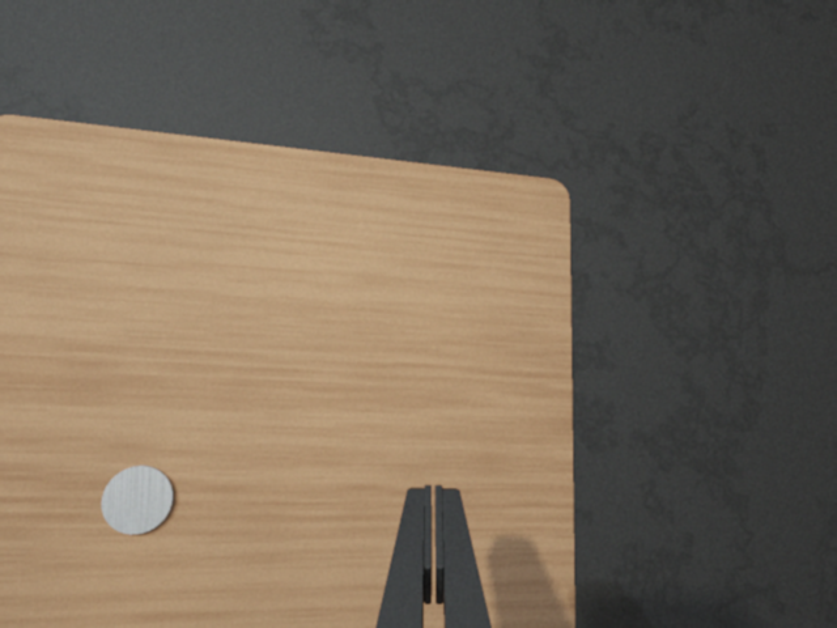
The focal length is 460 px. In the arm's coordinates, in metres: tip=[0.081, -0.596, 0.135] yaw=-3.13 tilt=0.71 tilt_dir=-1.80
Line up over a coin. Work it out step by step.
Coin: pixel (137, 500)
Where the gripper would land if lowered straight down: (397, 457)
Offset right in the image ≈ -0.098 m
Offset up in the image ≈ -0.013 m
Image right, in the arm's axes = (cos(yaw), sin(yaw)) = (cos(-3.13), sin(-3.13)) = (-1.000, -0.012)
Image up, in the arm's axes = (-sin(yaw), cos(yaw)) = (0.012, -1.000)
Move = offset right × image right + offset up × image up = -0.098 × (-1.000, -0.012) + (-0.013) × (0.012, -1.000) = (0.098, 0.014) m
Goal = tip + move = (0.081, -0.596) + (0.098, 0.014) = (0.179, -0.582) m
Length of the move = √(0.098² + 0.014²) = 0.099 m
Lined up before moving (within 0.02 m)? 0.099 ≥ 0.02, so no
